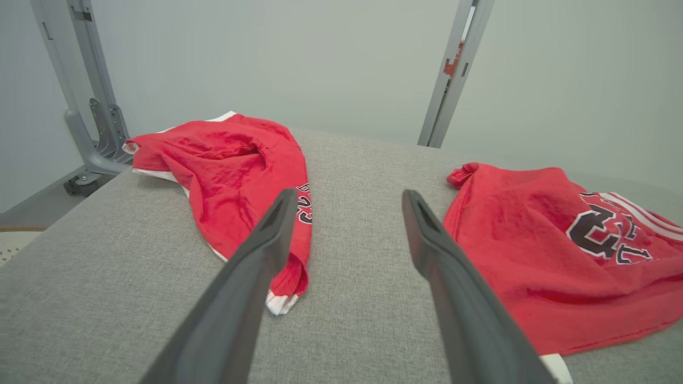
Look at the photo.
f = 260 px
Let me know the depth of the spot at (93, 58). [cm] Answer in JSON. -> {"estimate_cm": 71.9}
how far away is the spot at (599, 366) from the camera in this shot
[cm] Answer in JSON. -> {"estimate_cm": 19.0}
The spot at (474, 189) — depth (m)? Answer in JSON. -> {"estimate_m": 0.312}
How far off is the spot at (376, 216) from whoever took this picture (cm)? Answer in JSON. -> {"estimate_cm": 29.1}
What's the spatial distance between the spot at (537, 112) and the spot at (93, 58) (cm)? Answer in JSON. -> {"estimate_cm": 130.2}
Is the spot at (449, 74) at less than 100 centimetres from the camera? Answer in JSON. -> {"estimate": true}
